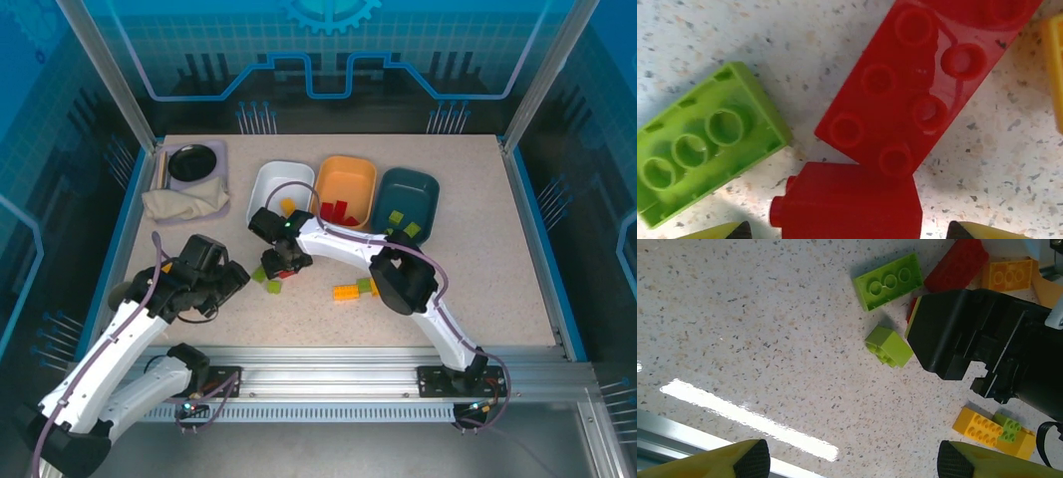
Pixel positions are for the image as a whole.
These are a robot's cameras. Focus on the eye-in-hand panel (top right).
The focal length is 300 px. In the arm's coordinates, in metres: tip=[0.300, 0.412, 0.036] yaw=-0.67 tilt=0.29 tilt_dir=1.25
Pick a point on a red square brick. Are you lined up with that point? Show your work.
Red square brick: at (851, 238)
Spot straight below the gripper: (849, 236)
Error right in the image ~ 0.002 m
Error up in the image ~ 0.005 m
Image right, in the arm's axes = (cos(yaw), sin(yaw)) = (cos(-0.67), sin(-0.67)) = (0.784, -0.621)
Image up, in the arm's axes = (-sin(yaw), cos(yaw)) = (0.621, 0.784)
Move = error right * image right + error up * image up = 0.002 * (0.784, -0.621) + 0.005 * (0.621, 0.784) = (0.005, 0.003) m
Goal = tip + move = (0.300, 0.412) + (0.005, 0.003) = (0.305, 0.415) m
Distance to move = sqrt(0.005**2 + 0.003**2) = 0.006 m
Lined up (within 0.02 m)? 0.006 < 0.02, so yes
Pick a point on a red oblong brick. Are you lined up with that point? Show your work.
Red oblong brick: at (932, 52)
Spot straight below the gripper: (849, 236)
Error right in the image ~ 0.023 m
Error up in the image ~ 0.055 m
Image right, in the arm's axes = (cos(yaw), sin(yaw)) = (cos(-0.67), sin(-0.67)) = (0.784, -0.621)
Image up, in the arm's axes = (-sin(yaw), cos(yaw)) = (0.621, 0.784)
Move = error right * image right + error up * image up = 0.023 * (0.784, -0.621) + 0.055 * (0.621, 0.784) = (0.052, 0.029) m
Goal = tip + move = (0.300, 0.412) + (0.052, 0.029) = (0.352, 0.441) m
Distance to move = sqrt(0.052**2 + 0.029**2) = 0.060 m
Lined up (within 0.02 m)? 0.060 >= 0.02, so no
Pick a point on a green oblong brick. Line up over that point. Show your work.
Green oblong brick: at (692, 140)
Spot straight below the gripper: (849, 236)
Error right in the image ~ -0.056 m
Error up in the image ~ 0.027 m
Image right, in the arm's axes = (cos(yaw), sin(yaw)) = (cos(-0.67), sin(-0.67)) = (0.784, -0.621)
Image up, in the arm's axes = (-sin(yaw), cos(yaw)) = (0.621, 0.784)
Move = error right * image right + error up * image up = -0.056 * (0.784, -0.621) + 0.027 * (0.621, 0.784) = (-0.027, 0.056) m
Goal = tip + move = (0.300, 0.412) + (-0.027, 0.056) = (0.273, 0.468) m
Distance to move = sqrt((-0.027)**2 + 0.056**2) = 0.062 m
Lined up to begin with (within 0.02 m)? 0.062 >= 0.02, so no
